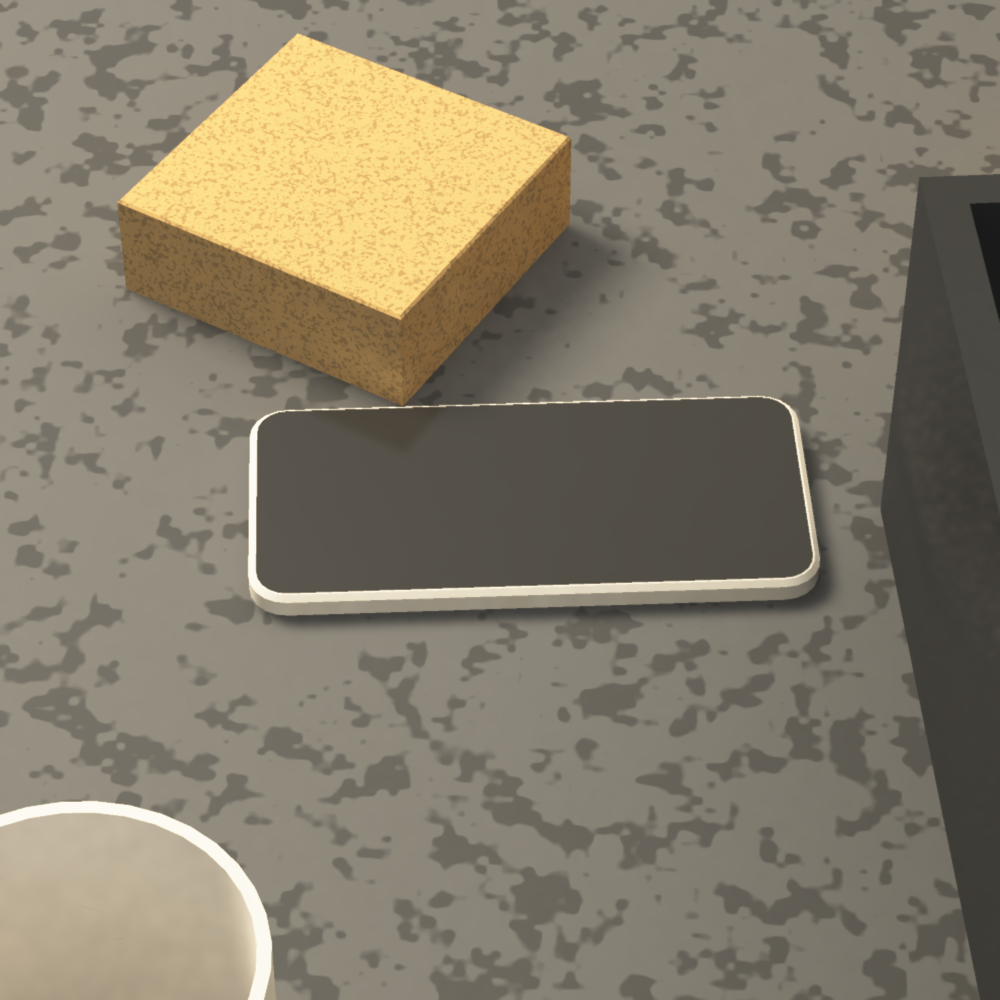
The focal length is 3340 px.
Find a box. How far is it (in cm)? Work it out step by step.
Location: (347, 216)
Edge pixels: (181, 142), (514, 283)
Apparent span = √((514 - 181)² + (283 - 142)²) = 362 px
Physical span ≈ 10.8 cm
Depth = focal length × physical span / apparent span = 3340 × 10.8 / 362 = 99.6 cm
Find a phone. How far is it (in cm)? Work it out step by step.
Location: (529, 506)
Edge pixels: (249, 514), (809, 496)
Apparent span = √((809 - 249)² + (514 - 496)²) = 560 px
Physical span ≈ 15.5 cm
Depth = focal length × physical span / apparent span = 3340 × 15.5 / 560 = 92.4 cm
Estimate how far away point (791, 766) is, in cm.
86.7
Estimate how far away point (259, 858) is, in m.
0.846
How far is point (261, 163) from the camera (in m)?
0.986
